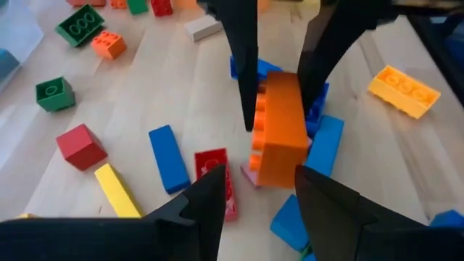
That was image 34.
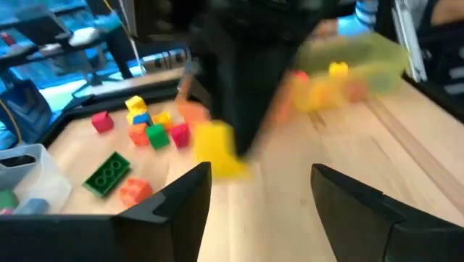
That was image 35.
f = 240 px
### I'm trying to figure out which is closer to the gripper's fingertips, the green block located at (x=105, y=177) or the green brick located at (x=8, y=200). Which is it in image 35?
green block

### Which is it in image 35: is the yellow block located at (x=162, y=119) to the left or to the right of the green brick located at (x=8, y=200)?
right

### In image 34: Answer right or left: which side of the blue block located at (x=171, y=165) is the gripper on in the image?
right

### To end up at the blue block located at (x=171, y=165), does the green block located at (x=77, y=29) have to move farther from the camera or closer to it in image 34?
closer

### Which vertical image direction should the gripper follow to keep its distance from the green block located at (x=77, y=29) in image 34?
down

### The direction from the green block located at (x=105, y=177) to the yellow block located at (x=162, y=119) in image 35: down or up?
up

